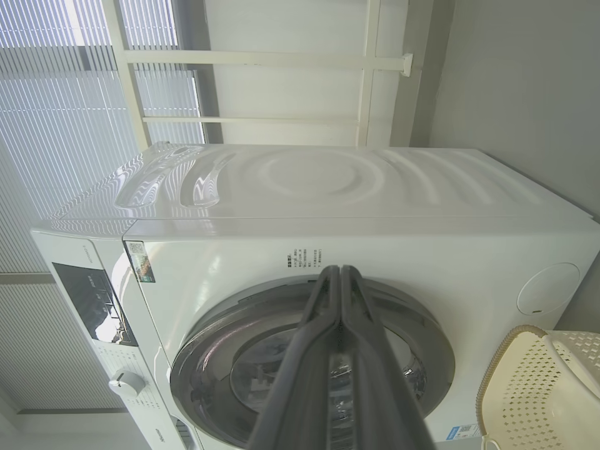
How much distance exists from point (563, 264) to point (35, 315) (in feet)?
7.129

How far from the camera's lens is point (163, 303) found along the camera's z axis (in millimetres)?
460

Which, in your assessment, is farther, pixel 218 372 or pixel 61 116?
pixel 61 116

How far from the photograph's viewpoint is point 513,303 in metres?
0.443

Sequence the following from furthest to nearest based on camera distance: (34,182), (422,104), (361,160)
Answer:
1. (34,182)
2. (422,104)
3. (361,160)

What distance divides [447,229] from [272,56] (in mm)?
979

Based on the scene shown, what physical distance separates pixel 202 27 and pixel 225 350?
3.650 feet

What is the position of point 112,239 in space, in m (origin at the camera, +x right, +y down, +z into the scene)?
(-0.242, 0.019, 0.418)

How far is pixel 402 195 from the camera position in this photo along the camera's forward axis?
0.519 metres

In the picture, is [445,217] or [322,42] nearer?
[445,217]

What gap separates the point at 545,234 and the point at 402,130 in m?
0.898

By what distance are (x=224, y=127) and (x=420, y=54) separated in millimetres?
764

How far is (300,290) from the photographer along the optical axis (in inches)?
16.90

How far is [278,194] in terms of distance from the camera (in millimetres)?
533

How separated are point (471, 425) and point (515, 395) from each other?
0.151 meters

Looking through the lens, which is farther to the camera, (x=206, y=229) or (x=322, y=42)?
(x=322, y=42)

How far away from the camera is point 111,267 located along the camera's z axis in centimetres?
43.9

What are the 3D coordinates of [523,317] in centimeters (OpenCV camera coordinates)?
(36.4, 15.1, 45.5)

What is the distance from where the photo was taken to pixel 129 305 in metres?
0.469

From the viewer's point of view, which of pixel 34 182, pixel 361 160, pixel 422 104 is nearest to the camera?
pixel 361 160

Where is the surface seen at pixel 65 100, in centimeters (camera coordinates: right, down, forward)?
(-85.7, -45.2, 122.0)

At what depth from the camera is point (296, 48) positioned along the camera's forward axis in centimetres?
116.2

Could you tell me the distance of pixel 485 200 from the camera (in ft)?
1.635
